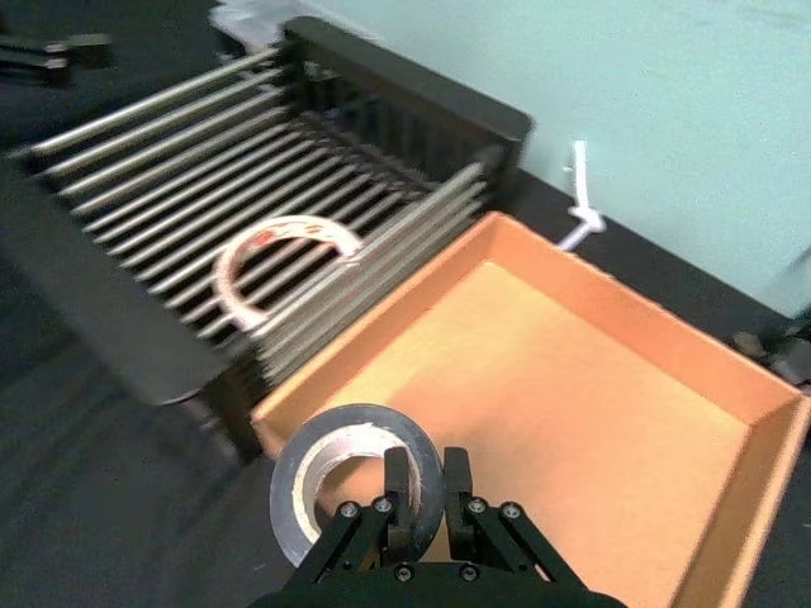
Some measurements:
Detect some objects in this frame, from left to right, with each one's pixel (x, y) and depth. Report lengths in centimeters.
black dish rack: [122, 218], 34.6 cm
white plastic hook: [591, 219], 36.8 cm
orange cardboard box: [657, 459], 26.6 cm

